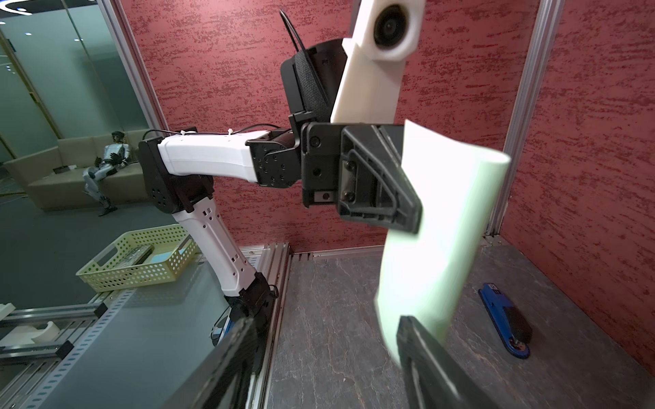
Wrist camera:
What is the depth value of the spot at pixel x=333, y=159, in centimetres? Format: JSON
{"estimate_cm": 17.2}
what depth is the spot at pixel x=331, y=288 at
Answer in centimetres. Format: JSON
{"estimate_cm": 65.4}
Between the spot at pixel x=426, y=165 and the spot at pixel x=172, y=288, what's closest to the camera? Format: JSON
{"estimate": "spot at pixel x=426, y=165"}
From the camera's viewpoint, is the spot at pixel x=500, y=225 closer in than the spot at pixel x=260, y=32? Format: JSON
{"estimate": false}
